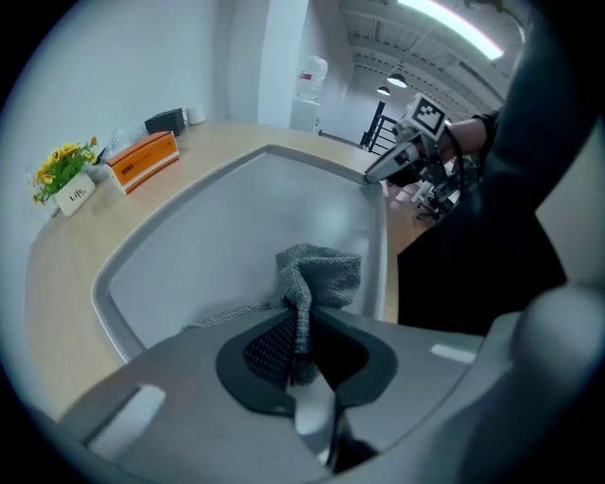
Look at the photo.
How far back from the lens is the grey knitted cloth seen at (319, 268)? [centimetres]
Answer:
11.6 centimetres.
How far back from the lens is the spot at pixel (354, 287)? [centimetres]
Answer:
11.6 centimetres.
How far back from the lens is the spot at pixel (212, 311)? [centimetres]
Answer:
10.0 centimetres.
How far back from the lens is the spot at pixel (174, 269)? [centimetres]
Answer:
10.9 centimetres.
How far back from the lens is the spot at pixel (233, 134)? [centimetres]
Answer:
39.6 centimetres.
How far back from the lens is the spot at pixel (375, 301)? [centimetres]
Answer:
11.7 centimetres.
